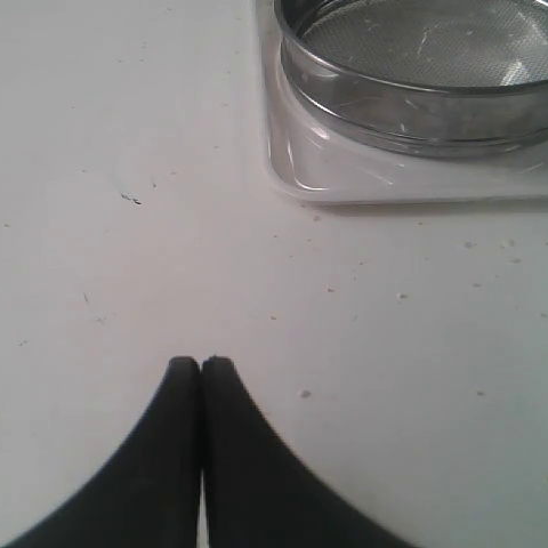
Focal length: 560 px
[request] Give the lateral move that would center the gripper on the sieve. A rough figure will do.
[reply] right by 200 mm
[request] As seen by the hand camera, should the hand move up or down to line up on the sieve?
[reply] up
